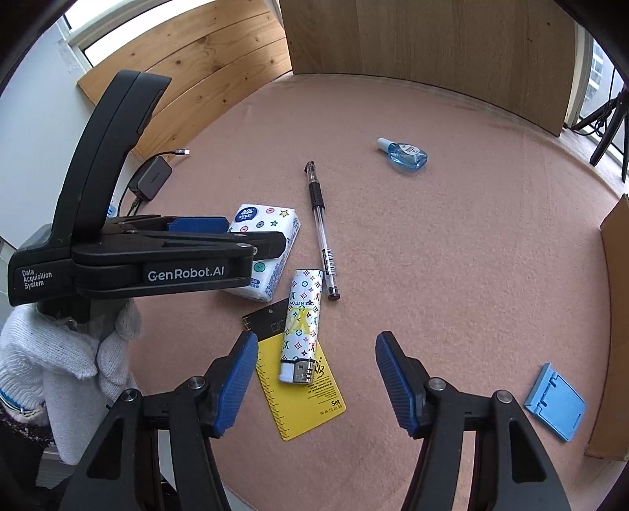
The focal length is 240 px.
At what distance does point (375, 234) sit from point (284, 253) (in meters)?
0.073

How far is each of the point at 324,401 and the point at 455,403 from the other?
0.099 m

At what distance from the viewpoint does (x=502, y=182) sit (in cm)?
17.9

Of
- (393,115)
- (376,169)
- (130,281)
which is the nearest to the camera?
(130,281)

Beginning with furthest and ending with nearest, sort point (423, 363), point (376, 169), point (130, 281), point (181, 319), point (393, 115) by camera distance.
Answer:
point (393, 115), point (376, 169), point (181, 319), point (423, 363), point (130, 281)

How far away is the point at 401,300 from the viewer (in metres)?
0.160

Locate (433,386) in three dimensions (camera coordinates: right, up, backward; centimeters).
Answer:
(4.1, -4.0, -7.1)

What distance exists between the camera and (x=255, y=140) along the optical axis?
0.955 ft

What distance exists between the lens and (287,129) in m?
0.285

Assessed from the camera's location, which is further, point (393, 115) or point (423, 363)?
point (393, 115)

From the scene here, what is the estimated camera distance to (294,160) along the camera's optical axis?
0.818 feet

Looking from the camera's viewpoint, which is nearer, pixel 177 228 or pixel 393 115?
pixel 177 228

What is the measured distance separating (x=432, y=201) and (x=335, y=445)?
0.670ft

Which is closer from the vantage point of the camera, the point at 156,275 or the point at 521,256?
the point at 156,275

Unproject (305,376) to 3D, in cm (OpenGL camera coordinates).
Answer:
(-0.6, -6.5, -14.2)

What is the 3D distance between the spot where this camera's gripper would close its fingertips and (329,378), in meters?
0.039

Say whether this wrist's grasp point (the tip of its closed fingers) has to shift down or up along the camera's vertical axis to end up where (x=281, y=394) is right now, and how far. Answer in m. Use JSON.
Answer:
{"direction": "down", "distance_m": 0.047}

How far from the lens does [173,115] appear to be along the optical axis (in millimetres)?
307

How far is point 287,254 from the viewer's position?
0.613 ft

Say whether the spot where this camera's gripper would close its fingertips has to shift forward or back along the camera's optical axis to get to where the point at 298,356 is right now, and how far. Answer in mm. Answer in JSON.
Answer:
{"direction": "forward", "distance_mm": 19}

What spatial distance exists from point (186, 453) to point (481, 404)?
0.094m

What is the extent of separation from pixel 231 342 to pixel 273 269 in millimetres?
67

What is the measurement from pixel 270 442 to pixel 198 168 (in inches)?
13.44

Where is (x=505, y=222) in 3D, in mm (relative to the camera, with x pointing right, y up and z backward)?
(168, 44, -162)

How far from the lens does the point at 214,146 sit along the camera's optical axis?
0.317m

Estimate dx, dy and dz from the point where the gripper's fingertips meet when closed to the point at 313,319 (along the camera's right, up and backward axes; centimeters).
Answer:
(-0.3, 0.6, -2.9)

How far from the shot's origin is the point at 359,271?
0.177 m
